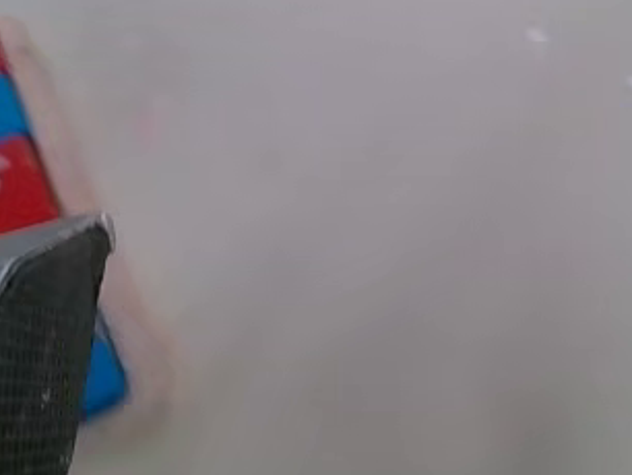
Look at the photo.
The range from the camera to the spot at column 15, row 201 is 9.2 in.
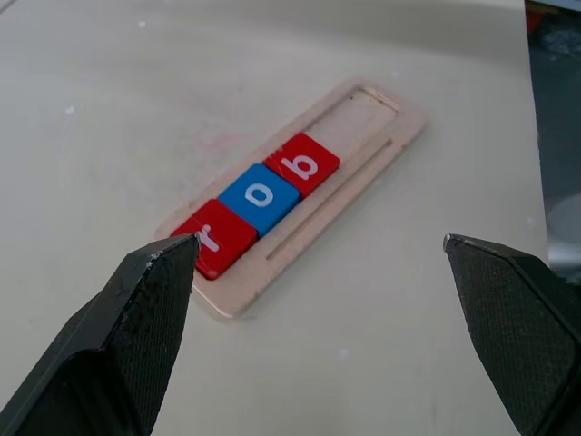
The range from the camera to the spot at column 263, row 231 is 6.8 in.
